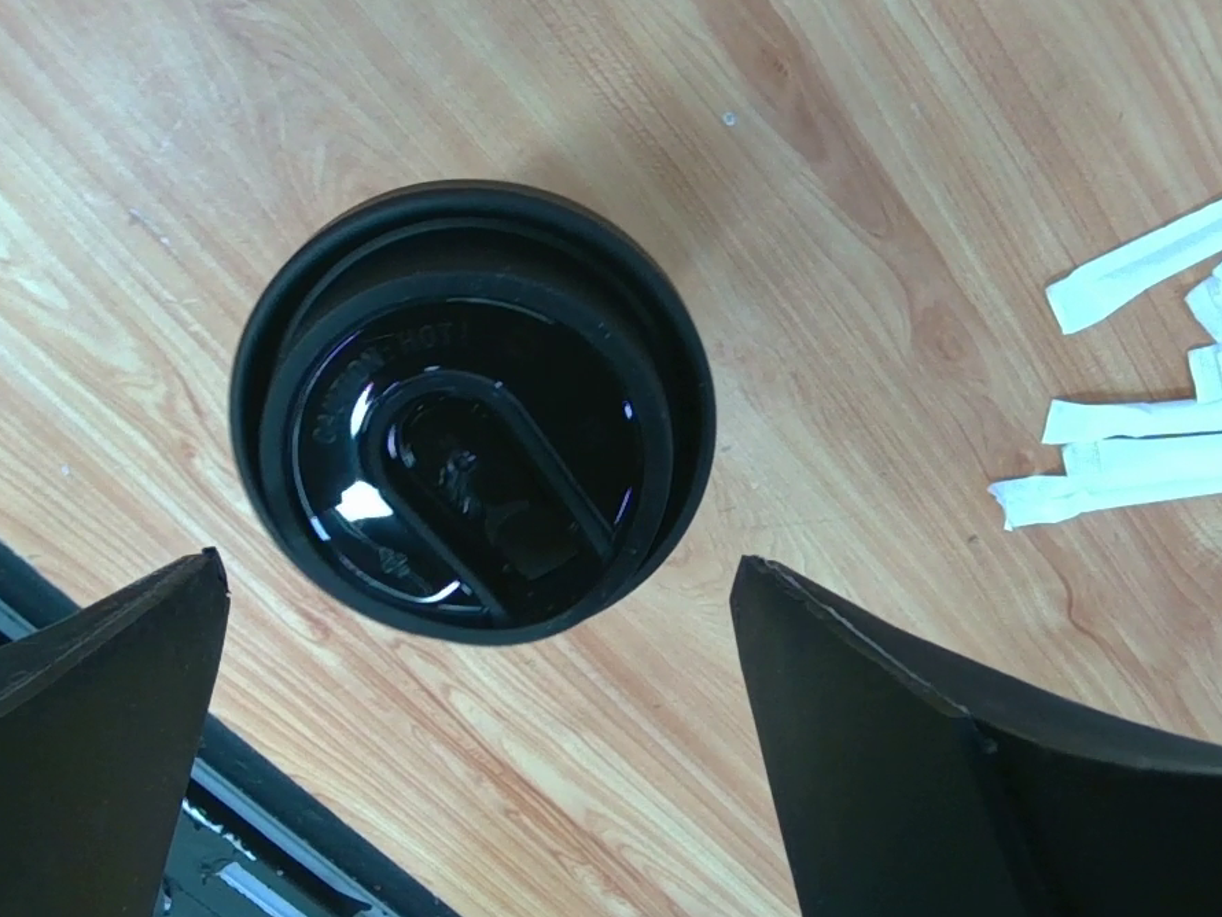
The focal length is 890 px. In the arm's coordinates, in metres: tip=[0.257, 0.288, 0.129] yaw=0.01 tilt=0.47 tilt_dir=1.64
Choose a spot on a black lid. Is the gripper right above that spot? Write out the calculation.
Black lid: pixel (474, 407)
Where the gripper would land: (476, 562)
Offset right in the picture ≈ 0.000 m
Offset up in the picture ≈ 0.028 m
Picture right, in the arm's axes = (cos(yaw), sin(yaw)) = (cos(0.01), sin(0.01)) = (1.000, 0.010)
Picture up, in the arm's axes = (-sin(yaw), cos(yaw)) = (-0.010, 1.000)
Move = offset right * picture right + offset up * picture up = 0.000 * (1.000, 0.010) + 0.028 * (-0.010, 1.000) = (0.000, 0.028) m
Goal = tip + move = (0.257, 0.288) + (0.000, 0.028) = (0.257, 0.316) m
Distance to move = sqrt(0.000^2 + 0.028^2) = 0.028 m
Lined up (within 0.02 m)? 0.028 >= 0.02, so no
